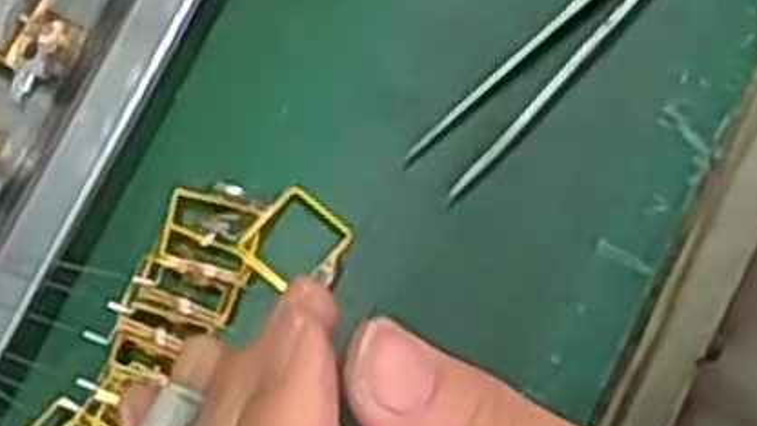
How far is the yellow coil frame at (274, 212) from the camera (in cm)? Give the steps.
Opposite edges: (256, 215), (338, 279)
Real span: about 2.2 cm
Span in pixels = sqrt((338 - 256)^2 + (279 - 215)^2) = 104 px
Focal length: about 1360 px
Depth = focal length * real span / span in pixels = 1360 * 2.2 / 104 = 28.8 cm
